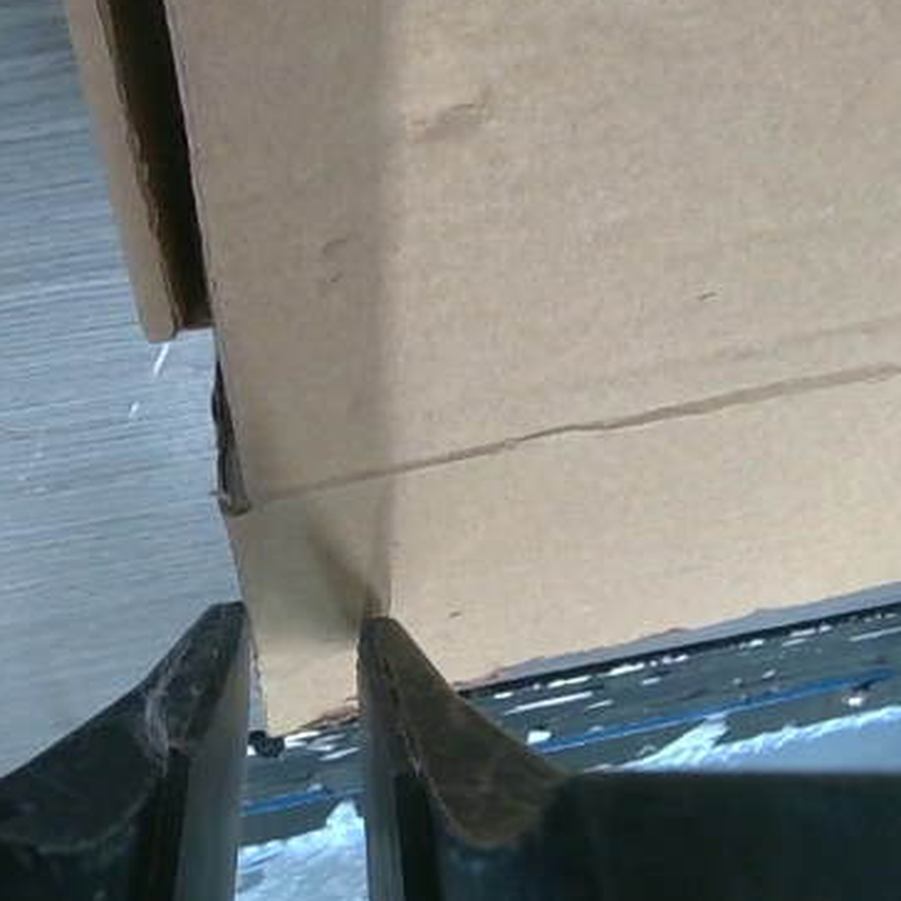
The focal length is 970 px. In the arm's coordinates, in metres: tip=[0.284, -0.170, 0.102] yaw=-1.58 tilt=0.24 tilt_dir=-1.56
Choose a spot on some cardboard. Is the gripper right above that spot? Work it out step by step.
Cardboard: pixel (649, 253)
Spot straight below the gripper: (293, 615)
Gap right in the image ≈ 0.049 m
Gap up in the image ≈ 0.052 m
Image right, in the arm's axes = (cos(yaw), sin(yaw)) = (cos(-1.58), sin(-1.58)) = (-0.009, -1.000)
Image up, in the arm's axes = (-sin(yaw), cos(yaw)) = (1.000, -0.009)
Move = gap right × image right + gap up × image up = 0.049 × (-0.009, -1.000) + 0.052 × (1.000, -0.009) = (0.052, -0.049) m
Target = tip + move = (0.284, -0.170) + (0.052, -0.049) = (0.336, -0.219) m
Length of the move = √(0.052² + (-0.049)²) = 0.071 m
Lined up (within 0.02 m)? 0.071 ≥ 0.02, so no
